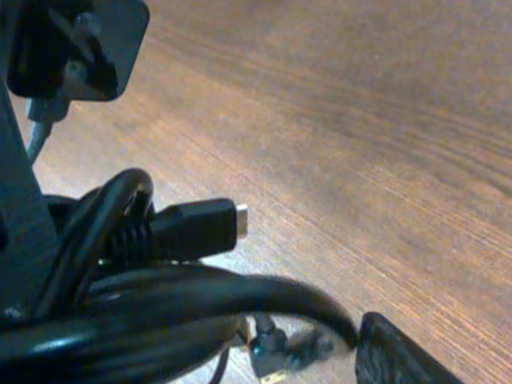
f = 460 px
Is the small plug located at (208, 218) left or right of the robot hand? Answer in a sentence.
The lateral correction needed for the small plug located at (208, 218) is to the left.
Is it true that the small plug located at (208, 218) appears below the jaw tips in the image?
No.
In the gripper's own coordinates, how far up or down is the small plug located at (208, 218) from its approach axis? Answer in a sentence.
Viewed through the wrist-mounted camera, the small plug located at (208, 218) is displaced vertically from the gripper's boresight by 0.005 meters up.
